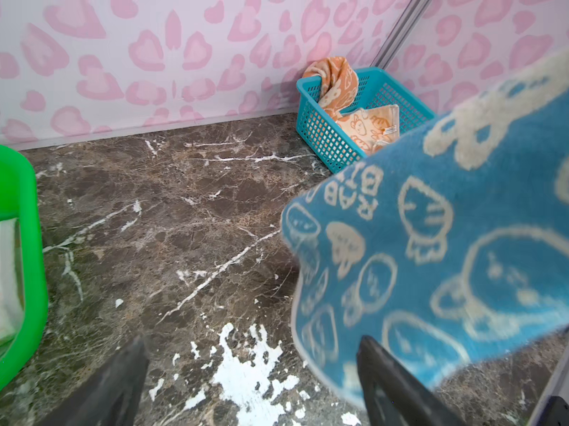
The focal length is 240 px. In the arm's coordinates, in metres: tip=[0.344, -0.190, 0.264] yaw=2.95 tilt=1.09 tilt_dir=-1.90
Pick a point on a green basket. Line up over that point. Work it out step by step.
Green basket: at (28, 206)
Going straight down, the gripper lands at: (195, 377)
Gap right in the picture ≈ -0.200 m
Gap up in the picture ≈ 0.142 m
Picture right, in the arm's axes = (cos(yaw), sin(yaw)) = (cos(2.95), sin(2.95)) = (-0.982, 0.190)
Picture up, in the arm's axes = (-sin(yaw), cos(yaw)) = (-0.190, -0.982)
Move = gap right · picture right + gap up · picture up = -0.200 · (-0.982, 0.190) + 0.142 · (-0.190, -0.982) = (0.169, -0.177) m
Target = tip + move = (0.344, -0.190) + (0.169, -0.177) = (0.513, -0.367) m
Distance to move = √(0.169² + (-0.177)²) = 0.245 m
Lined up already (within 0.02 m)? 0.245 ≥ 0.02, so no
